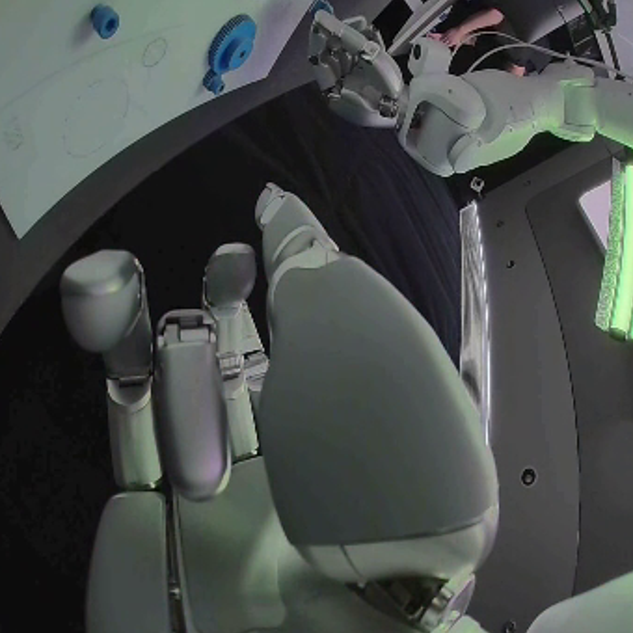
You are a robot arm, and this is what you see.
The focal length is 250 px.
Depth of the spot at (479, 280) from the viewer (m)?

2.220 metres.

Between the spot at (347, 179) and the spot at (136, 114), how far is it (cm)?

109.3 centimetres.

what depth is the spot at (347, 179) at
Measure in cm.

114.3 centimetres.

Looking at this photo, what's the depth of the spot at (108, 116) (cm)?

13.9 centimetres.

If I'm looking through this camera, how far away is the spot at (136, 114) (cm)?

16.9 centimetres.

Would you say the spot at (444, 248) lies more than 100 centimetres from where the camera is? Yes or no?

Yes.

